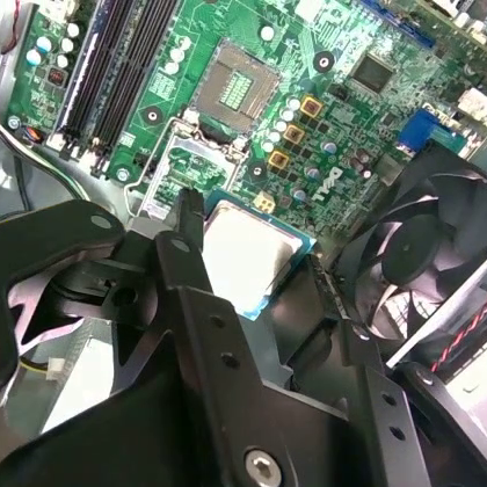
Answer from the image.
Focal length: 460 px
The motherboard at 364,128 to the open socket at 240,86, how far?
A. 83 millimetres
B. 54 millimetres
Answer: A.
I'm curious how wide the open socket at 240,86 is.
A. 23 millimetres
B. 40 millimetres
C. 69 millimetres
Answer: B.
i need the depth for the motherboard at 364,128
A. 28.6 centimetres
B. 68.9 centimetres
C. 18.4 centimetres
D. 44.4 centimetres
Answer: A.
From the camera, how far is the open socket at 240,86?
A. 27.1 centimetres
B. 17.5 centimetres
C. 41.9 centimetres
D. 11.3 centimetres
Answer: A.
